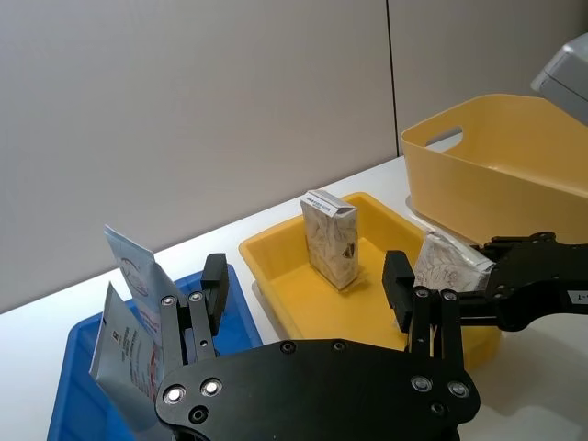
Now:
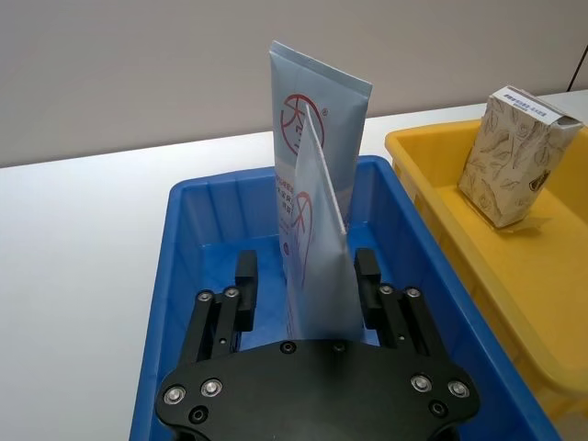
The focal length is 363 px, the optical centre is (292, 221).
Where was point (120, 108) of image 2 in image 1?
[29, 266]
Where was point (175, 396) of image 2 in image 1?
on the gripper
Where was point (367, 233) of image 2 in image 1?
[240, 323]
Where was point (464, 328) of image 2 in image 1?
hidden
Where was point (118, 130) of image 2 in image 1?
[31, 283]
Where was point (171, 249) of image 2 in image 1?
[66, 386]
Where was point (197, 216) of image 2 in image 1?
[97, 347]
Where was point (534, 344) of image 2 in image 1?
hidden
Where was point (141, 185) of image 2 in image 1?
[57, 326]
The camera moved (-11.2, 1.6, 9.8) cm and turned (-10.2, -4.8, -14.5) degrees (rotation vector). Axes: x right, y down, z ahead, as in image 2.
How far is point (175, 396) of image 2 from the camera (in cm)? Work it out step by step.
In image 1: it moves with the camera, so can't triangulate
Depth by eye ≈ 10.4 cm
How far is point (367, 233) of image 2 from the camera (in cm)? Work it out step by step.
In image 1: (240, 323)
Lens distortion: small
Corrected for the turn = (240, 323) rotated by (10.2, 4.8, 14.5) degrees = (257, 244)
Disparity in x = 257 − 367 = -110 px
Pixels from centre = 257 − 292 = -35 px
Depth = (focal length × move right − pixels from centre × move ahead) / disparity = (363 × (-11.2) − (-35) × 9.8) / (-110) = (-4065.6 − (-343)) / (-110) = -3722.6 / (-110) = 33.8 cm
